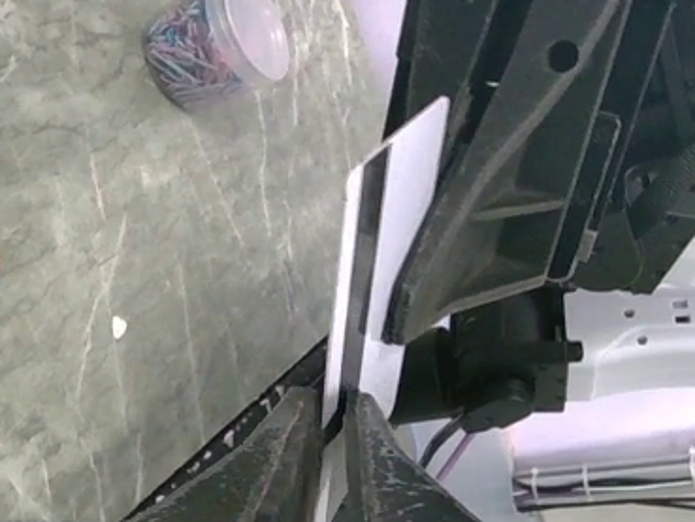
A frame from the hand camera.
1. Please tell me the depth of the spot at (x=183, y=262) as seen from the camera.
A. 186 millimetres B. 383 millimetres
B
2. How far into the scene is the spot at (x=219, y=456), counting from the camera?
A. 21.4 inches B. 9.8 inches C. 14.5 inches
C
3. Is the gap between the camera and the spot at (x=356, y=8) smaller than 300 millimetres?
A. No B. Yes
A
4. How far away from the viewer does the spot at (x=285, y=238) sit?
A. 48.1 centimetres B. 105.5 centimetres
A
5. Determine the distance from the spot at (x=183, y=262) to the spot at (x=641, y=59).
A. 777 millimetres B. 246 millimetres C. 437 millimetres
B
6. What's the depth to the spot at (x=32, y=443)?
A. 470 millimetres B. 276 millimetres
B
